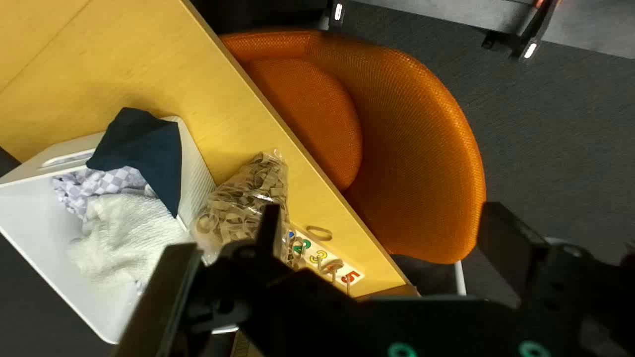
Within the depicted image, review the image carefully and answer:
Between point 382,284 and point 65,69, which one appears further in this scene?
point 382,284

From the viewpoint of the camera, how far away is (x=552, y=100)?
4.491 feet

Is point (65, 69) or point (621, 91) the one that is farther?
point (621, 91)

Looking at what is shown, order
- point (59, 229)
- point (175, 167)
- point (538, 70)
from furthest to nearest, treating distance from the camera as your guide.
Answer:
point (538, 70), point (59, 229), point (175, 167)

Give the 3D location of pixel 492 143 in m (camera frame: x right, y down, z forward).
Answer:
(0.711, -0.144, 1.475)

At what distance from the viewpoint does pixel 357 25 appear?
1261 millimetres

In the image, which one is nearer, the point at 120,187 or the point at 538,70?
the point at 120,187

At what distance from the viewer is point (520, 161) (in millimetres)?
1512

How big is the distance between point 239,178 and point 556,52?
4.143 feet

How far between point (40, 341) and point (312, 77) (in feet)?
2.412

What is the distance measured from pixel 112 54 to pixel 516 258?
24.18 inches

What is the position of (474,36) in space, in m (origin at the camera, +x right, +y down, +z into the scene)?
(0.542, -0.494, 1.260)

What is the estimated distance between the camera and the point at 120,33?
0.538 meters

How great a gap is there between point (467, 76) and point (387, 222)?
764 mm

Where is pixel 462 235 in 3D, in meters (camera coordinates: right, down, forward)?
(0.272, 0.105, 0.682)

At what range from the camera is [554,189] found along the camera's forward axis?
1571 millimetres

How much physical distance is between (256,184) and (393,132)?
0.914 feet

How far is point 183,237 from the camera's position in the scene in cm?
53.5

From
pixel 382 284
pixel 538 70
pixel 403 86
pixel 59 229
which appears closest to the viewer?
pixel 403 86

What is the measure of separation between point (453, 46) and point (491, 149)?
47.0 cm

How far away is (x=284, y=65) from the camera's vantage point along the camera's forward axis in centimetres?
85.3

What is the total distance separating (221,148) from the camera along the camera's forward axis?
24.96 inches

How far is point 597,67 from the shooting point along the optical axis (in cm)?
129.3
